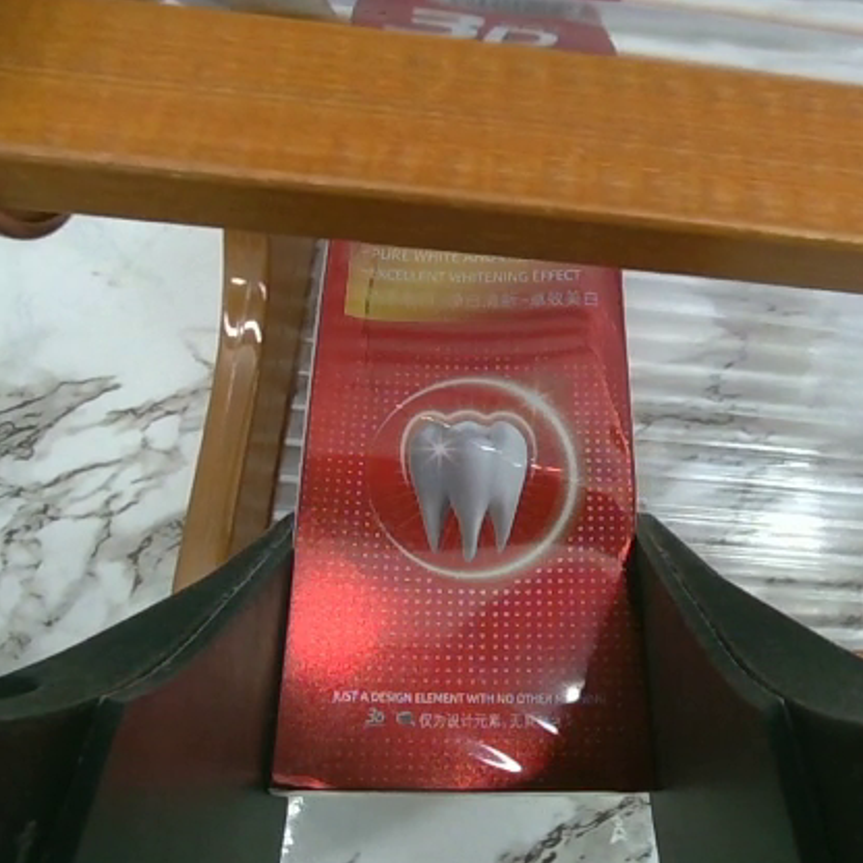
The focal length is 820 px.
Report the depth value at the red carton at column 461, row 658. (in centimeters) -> approximately 12.0 cm
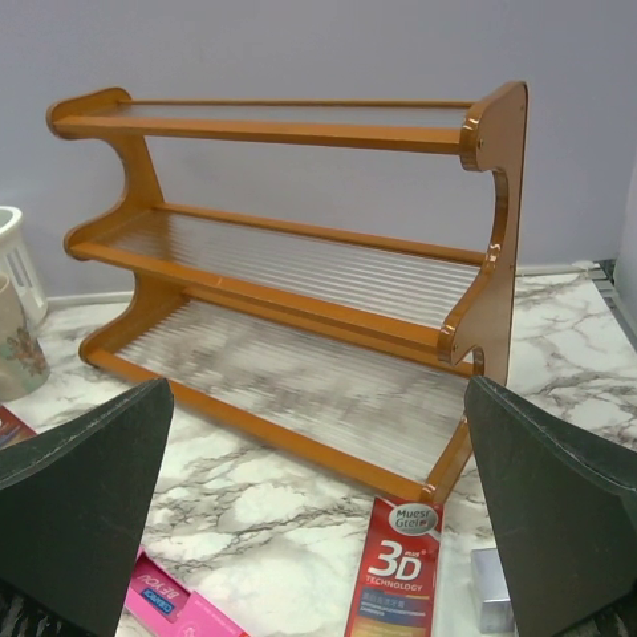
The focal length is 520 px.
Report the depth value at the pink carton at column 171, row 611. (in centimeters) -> approximately 37.0 cm
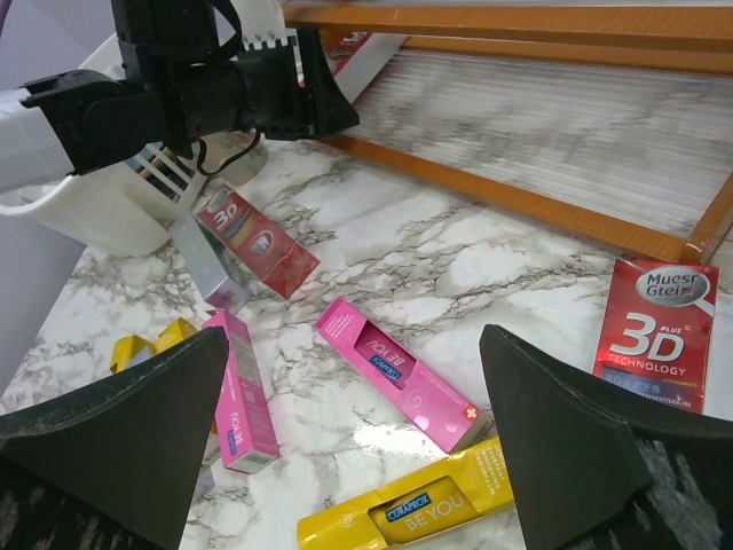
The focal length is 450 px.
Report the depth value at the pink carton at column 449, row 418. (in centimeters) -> approximately 30.1 cm
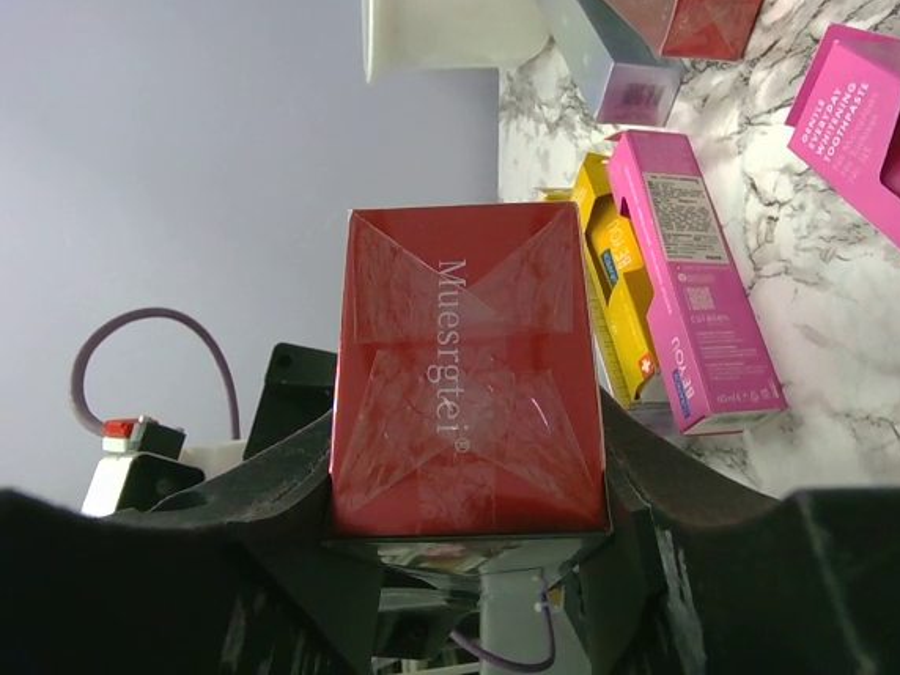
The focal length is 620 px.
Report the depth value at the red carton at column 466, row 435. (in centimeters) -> approximately 9.3 cm
